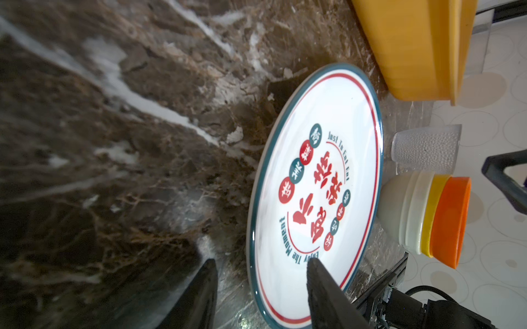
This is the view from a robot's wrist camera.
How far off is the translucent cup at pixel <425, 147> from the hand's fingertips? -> Roughly 12.9 inches
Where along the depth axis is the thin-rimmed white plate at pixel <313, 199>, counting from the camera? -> Roughly 6.3 inches
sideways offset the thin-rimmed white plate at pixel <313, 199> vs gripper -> Right by 1.9 inches
